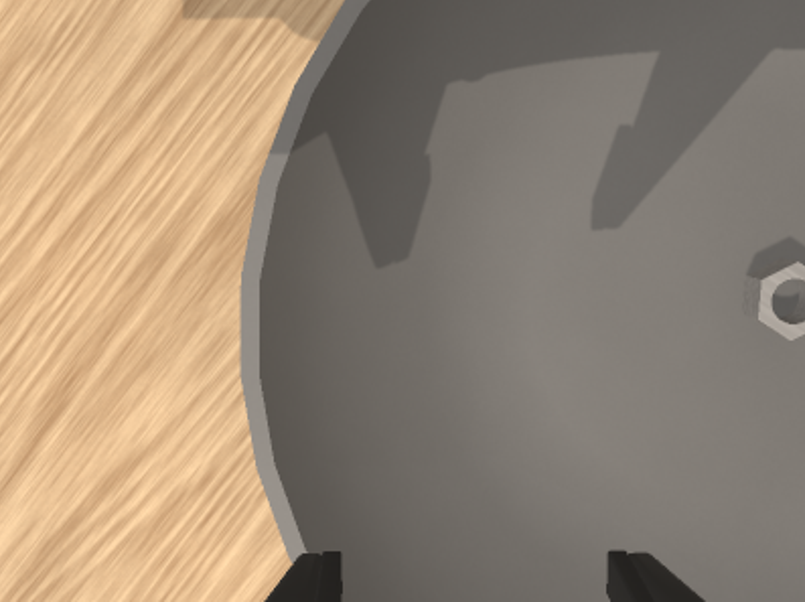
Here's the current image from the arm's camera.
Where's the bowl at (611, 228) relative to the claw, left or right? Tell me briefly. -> Right.
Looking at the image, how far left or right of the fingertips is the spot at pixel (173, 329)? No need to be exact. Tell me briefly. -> Maybe 2 inches left.
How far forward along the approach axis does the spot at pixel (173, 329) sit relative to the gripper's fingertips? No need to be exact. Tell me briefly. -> Still 3 inches.
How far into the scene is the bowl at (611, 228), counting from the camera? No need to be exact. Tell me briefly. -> That's 6 inches.
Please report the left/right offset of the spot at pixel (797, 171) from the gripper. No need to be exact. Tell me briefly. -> Estimate: 3 inches right.
